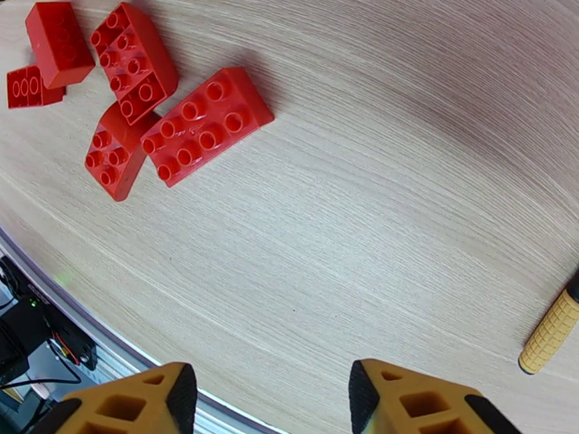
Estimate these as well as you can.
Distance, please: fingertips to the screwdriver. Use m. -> around 0.160 m
